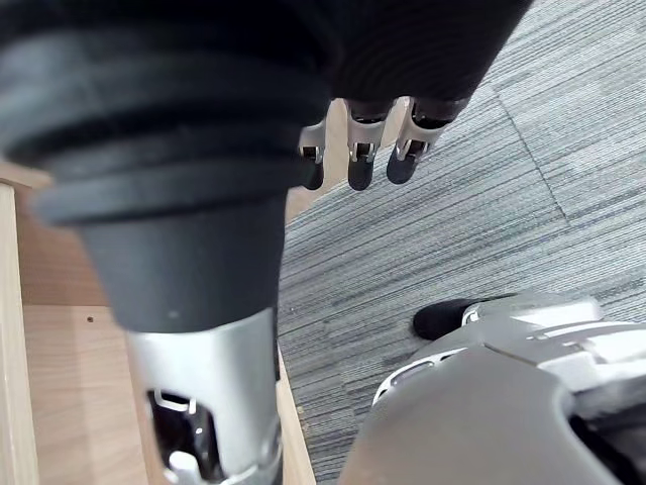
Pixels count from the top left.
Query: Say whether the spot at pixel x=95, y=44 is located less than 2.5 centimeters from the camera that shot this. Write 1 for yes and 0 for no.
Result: 0
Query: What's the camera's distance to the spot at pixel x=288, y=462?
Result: 57.4 centimeters.
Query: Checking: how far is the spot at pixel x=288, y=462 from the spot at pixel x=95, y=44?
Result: 68.0 centimeters.
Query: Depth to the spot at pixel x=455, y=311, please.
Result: 54.4 centimeters.
